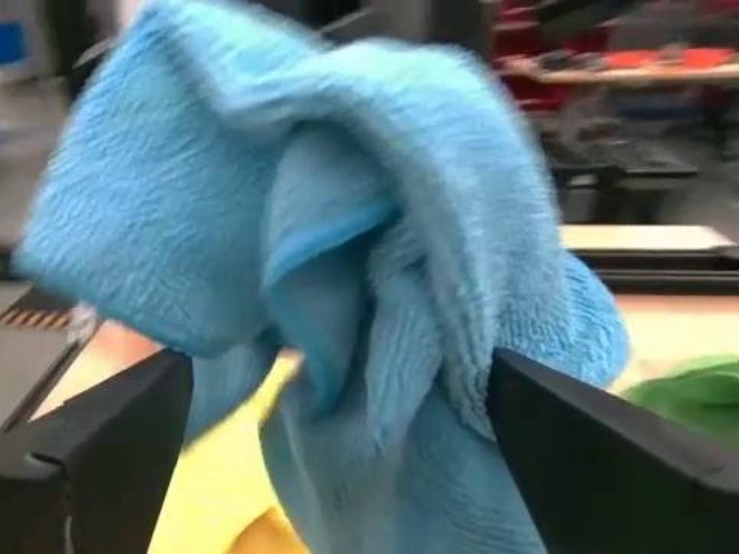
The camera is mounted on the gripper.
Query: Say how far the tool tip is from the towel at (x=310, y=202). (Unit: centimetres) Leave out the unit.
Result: 3.8
